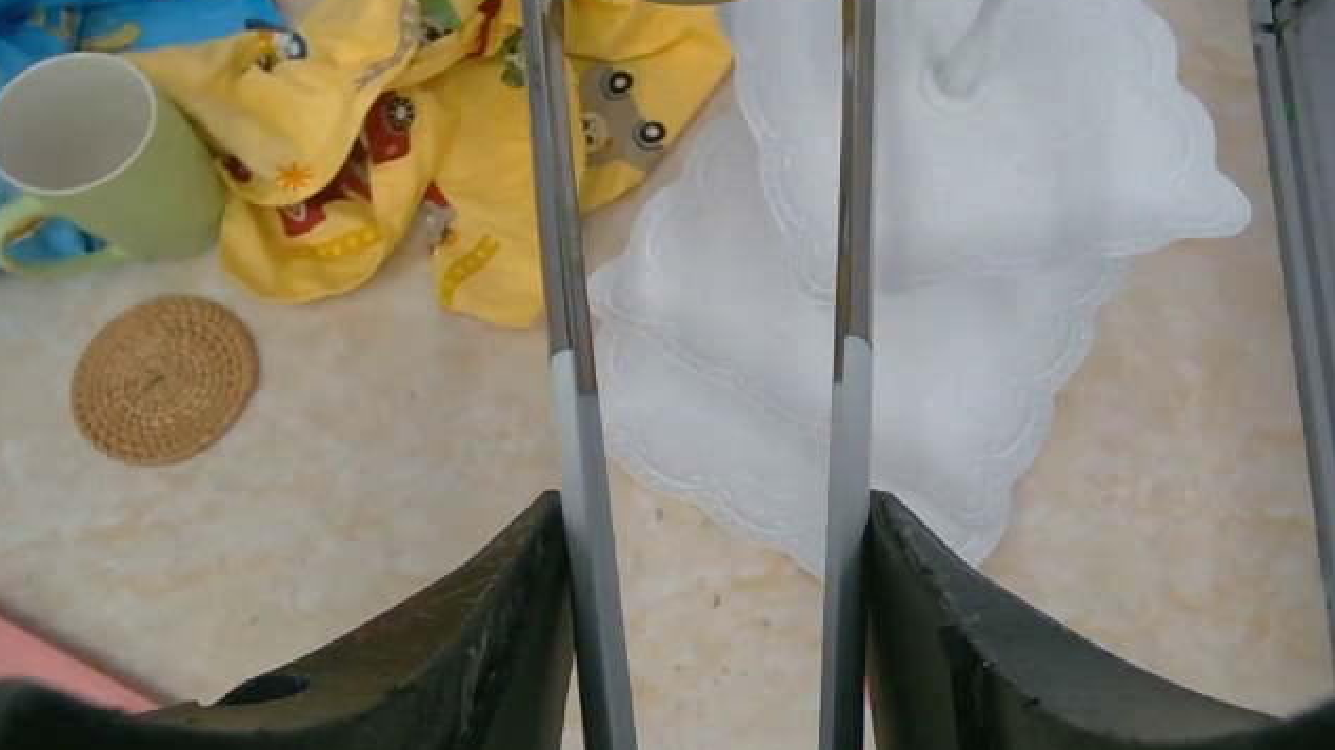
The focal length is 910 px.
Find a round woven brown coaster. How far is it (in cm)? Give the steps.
Position in the image: (167, 363)
Edge pixels: (97, 446), (230, 314)
Size in pixels = sqrt((230 - 97)^2 + (446 - 314)^2) = 187 px
Real size ≈ 9.9 cm
Distance = focal length * real size / size in pixels = 910 * 9.9 / 187 = 48.2 cm
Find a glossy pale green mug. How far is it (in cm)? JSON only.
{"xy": [93, 142], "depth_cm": 48.5}
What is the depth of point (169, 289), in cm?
52.9
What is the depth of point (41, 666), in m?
0.461
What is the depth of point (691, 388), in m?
0.517
